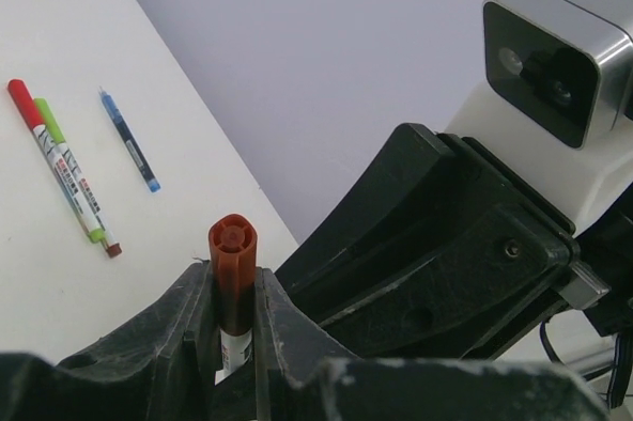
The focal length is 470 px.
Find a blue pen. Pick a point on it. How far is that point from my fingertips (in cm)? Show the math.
Where the fingertips would meet: at (235, 274), depth: about 14.9 cm
Blue pen: at (116, 117), depth: about 46.3 cm
Forward = object depth - fingertip depth = 46.3 - 14.9 = 31.4 cm
Right of the fingertips: about -12.9 cm
Down from the fingertips: about -12.3 cm
Total distance = sqrt(forward^2 + right^2 + down^2) = sqrt(31.4^2 + (-12.9)^2 + (-12.3)^2) = 36.1 cm
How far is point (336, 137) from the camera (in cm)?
71.7
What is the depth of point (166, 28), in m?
0.73
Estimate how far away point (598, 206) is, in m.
0.14
